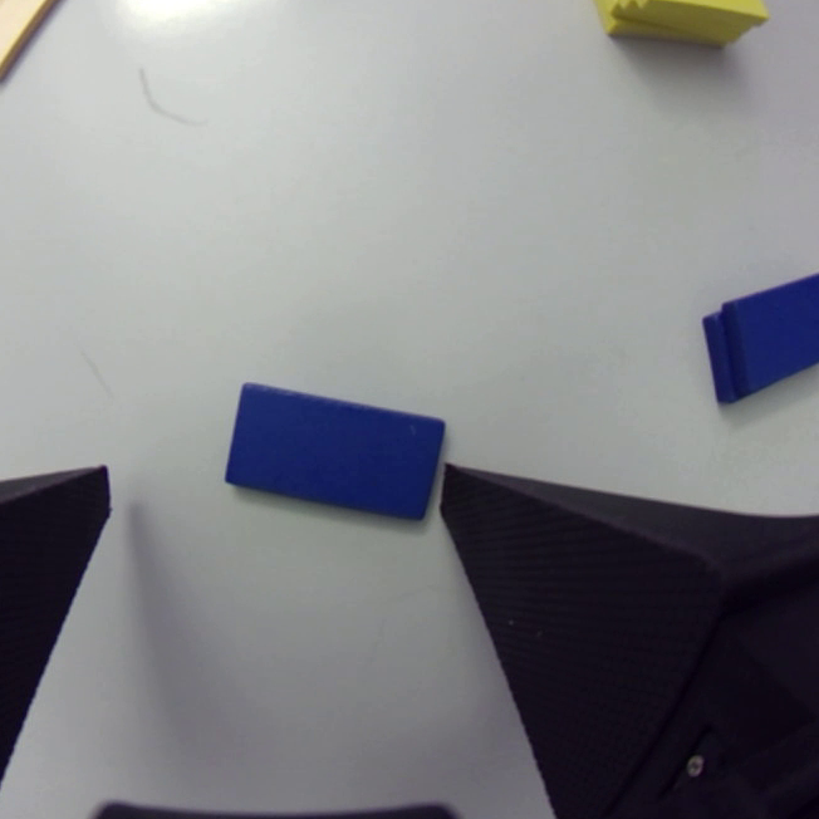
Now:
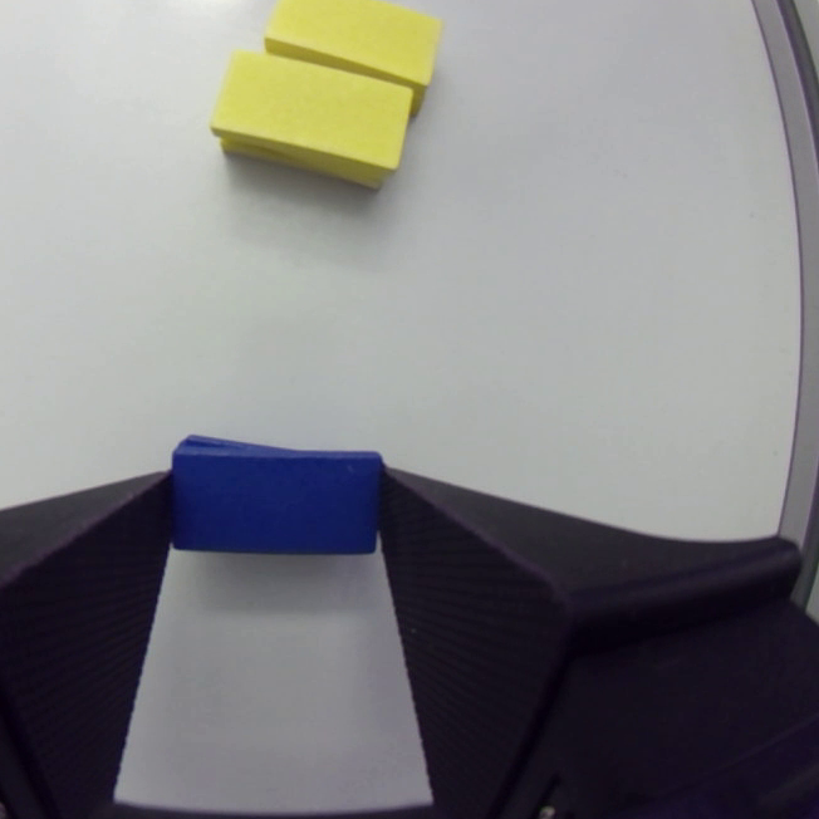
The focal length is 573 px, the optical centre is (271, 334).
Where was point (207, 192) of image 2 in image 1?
[614, 71]
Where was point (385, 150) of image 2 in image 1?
[751, 0]
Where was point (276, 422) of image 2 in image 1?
[750, 263]
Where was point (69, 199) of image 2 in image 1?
[491, 106]
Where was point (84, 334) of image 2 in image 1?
[579, 241]
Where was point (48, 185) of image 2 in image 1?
[458, 97]
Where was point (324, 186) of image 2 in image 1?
[686, 48]
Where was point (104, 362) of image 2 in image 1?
[609, 262]
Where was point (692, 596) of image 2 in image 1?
on the gripper
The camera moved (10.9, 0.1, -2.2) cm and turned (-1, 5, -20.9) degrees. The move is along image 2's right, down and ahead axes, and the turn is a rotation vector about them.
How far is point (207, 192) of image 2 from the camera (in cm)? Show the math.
Same point in image 1: (614, 71)
Lens distortion: too large to triangulate
Estimated depth ≈ 14.1 cm
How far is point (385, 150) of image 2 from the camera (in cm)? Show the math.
Same point in image 1: (751, 0)
Lens distortion: too large to triangulate
Estimated depth ≈ 11.7 cm
